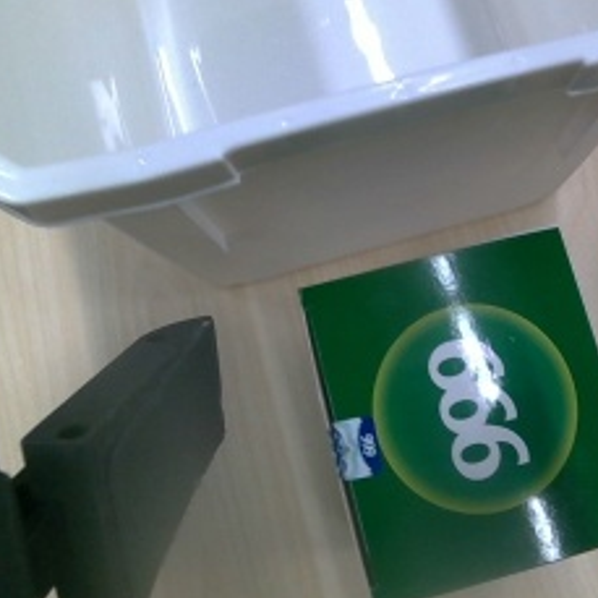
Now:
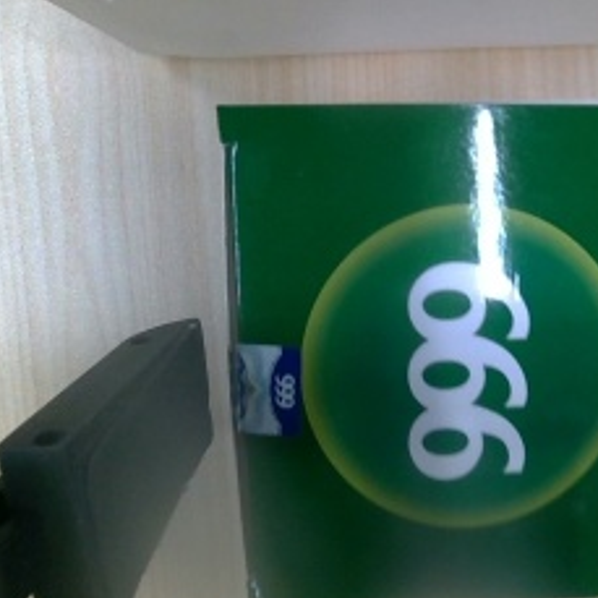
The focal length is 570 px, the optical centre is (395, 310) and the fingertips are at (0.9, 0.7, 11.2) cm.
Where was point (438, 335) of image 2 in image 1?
[452, 386]
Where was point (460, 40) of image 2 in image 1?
[417, 228]
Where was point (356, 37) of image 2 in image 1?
[352, 243]
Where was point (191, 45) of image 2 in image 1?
[244, 272]
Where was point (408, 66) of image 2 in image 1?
[387, 254]
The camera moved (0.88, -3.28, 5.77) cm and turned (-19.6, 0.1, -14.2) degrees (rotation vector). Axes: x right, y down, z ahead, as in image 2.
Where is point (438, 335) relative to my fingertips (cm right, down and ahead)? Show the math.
Same point in image 1: (452, 386)
Lens distortion: small
Without the rotation = (452, 386) rotated by (19.6, -0.1, 14.2) degrees = (455, 203)
Parallax in y = 203 - 335 = -132 px
Pixels from centre = 203 - 310 = -107 px
Depth = (focal length × move down - pixels from centre × move ahead) / parallax = (570 × (-3.28) - (-107) × 5.77) / (-132) = (-1869.6 - (-617.39)) / (-132) = -1252.21 / (-132) = 9.5 cm
Right of the camera = (x - centre x) × depth / focal length = (438 - 395) × 9.5 / 570 = 0.7 cm
Down from the camera = (y - centre y) × depth / focal length = (335 - 310) × 9.5 / 570 = 0.4 cm
Offset = (right, down, depth) - fingertips = (0.7, 0.4, 9.5) - (0.9, 0.7, 11.2) = (-0.2, -0.3, -1.7) cm
Between the fingers? yes
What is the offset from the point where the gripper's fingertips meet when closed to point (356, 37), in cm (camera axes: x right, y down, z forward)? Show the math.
Same point in image 1: (352, 243)
Lens distortion: small
Without the rotation = (352, 243) rotated by (19.6, -0.1, 14.2) degrees = (392, 20)
Parallax in x = 392 - 356 = 36 px
Pixels from centre = 392 - 395 = -3 px
Depth = (focal length × move right - pixels from centre × move ahead) / parallax = (570 × 0.88 - (-3) × 5.77) / 36 = (501.6 - (-17.31)) / 36 = 518.91 / 36 = 14.4 cm
Right of the camera = (x - centre x) × depth / focal length = (356 - 395) × 14.4 / 570 = -1.0 cm
Down from the camera = (y - centre y) × depth / focal length = (37 - 310) × 14.4 / 570 = -6.9 cm
Offset = (right, down, depth) - fingertips = (-1.0, -6.9, 14.4) - (0.9, 0.7, 11.2) = (-1.9, -7.6, 3.2) cm
Between the fingers? no
